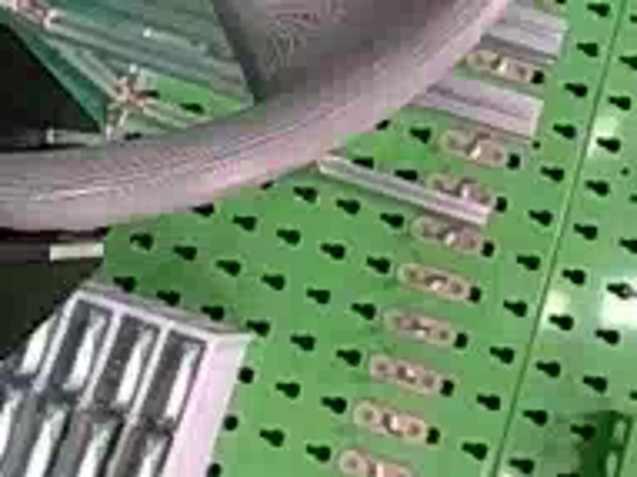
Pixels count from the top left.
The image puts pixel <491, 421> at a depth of 73.3 centimetres.
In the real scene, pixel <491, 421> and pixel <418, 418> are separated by 7.5 centimetres, point to point.
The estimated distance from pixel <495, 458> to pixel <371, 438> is 12.6 centimetres.
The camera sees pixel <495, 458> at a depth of 72.9 centimetres.
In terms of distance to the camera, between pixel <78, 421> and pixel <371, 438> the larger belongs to pixel <371, 438>.
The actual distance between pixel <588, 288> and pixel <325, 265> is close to 27.8 centimetres.
